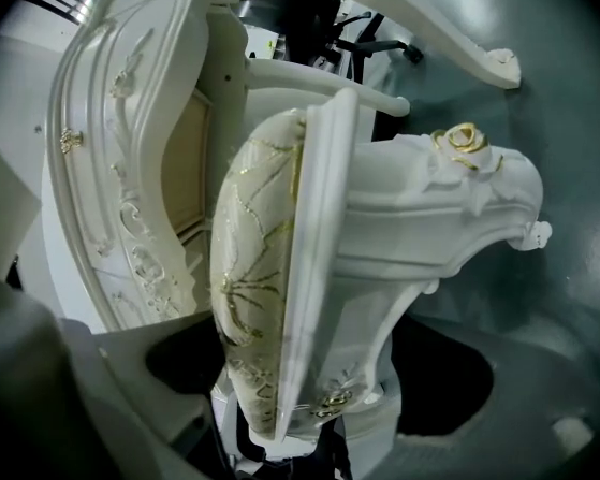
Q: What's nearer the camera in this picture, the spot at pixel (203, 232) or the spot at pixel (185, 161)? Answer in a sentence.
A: Of the spot at pixel (203, 232) and the spot at pixel (185, 161), the camera is closer to the spot at pixel (185, 161).
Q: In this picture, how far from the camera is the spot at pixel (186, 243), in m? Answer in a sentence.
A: From where the picture was taken, the spot at pixel (186, 243) is about 0.338 m away.
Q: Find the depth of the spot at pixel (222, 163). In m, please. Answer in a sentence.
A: The estimated depth of the spot at pixel (222, 163) from the camera is 0.406 m.
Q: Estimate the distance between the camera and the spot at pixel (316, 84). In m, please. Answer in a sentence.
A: Measured from the camera, the spot at pixel (316, 84) is 0.364 m away.
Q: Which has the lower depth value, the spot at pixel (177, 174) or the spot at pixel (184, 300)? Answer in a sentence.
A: Of the spot at pixel (177, 174) and the spot at pixel (184, 300), nearest the camera position is the spot at pixel (184, 300).
